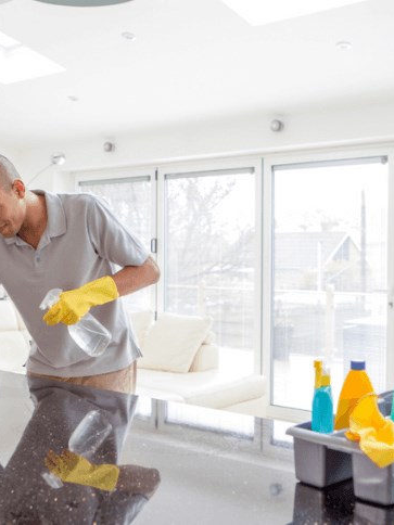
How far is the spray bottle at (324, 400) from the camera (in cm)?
105.7
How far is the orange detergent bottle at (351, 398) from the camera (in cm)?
106.3
